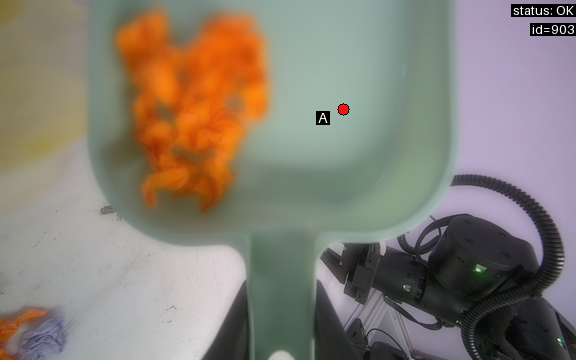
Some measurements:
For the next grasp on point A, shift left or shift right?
right
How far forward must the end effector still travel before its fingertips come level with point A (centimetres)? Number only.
4.4
